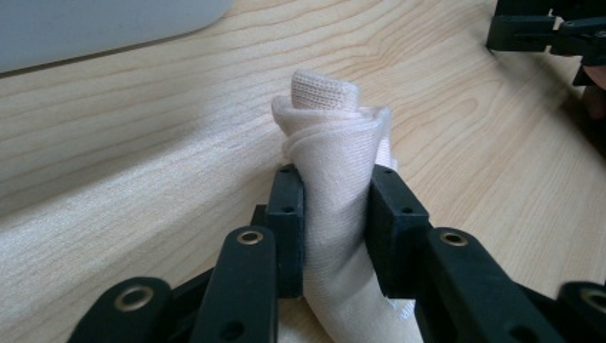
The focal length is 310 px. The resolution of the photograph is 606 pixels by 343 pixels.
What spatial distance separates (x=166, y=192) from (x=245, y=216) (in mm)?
27

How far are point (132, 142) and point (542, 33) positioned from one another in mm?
269

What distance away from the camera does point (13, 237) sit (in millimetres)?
81

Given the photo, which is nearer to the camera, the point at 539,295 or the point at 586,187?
the point at 539,295

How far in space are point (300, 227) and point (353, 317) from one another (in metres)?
0.034

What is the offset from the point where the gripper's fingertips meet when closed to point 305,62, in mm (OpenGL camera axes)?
(-9, 62, -39)

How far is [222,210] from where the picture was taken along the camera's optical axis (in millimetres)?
107

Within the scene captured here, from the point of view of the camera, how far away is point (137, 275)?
0.090m

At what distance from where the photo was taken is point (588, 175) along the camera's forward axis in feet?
0.786

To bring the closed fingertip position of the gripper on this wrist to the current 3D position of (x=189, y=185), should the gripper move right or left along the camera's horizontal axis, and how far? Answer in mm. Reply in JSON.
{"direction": "left", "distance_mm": 49}

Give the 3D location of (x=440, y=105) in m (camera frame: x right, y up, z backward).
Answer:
(0.084, 0.041, -0.188)

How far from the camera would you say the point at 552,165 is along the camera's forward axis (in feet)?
0.727

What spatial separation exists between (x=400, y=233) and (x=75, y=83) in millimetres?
113

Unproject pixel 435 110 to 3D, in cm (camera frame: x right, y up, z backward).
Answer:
(7.8, 3.6, -18.4)

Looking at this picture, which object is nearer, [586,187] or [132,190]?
[132,190]

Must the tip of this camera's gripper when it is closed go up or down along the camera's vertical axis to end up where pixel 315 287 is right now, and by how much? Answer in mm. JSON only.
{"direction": "down", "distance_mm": 25}

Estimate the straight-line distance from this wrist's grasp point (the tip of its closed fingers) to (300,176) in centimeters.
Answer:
2.5

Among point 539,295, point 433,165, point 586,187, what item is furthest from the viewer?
point 586,187

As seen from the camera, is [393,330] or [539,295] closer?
[539,295]

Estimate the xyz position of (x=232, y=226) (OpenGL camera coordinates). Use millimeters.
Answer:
(-24, -19, -107)

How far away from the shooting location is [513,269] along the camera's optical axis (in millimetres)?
160

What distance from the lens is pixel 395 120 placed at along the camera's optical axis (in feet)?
0.541

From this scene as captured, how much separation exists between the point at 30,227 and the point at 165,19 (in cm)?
7.9

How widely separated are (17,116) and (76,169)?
0.075 feet

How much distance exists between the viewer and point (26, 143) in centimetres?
9.0

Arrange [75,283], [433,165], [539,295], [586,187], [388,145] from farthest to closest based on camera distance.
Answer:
[586,187] → [433,165] → [388,145] → [75,283] → [539,295]

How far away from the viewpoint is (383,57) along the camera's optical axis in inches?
7.19
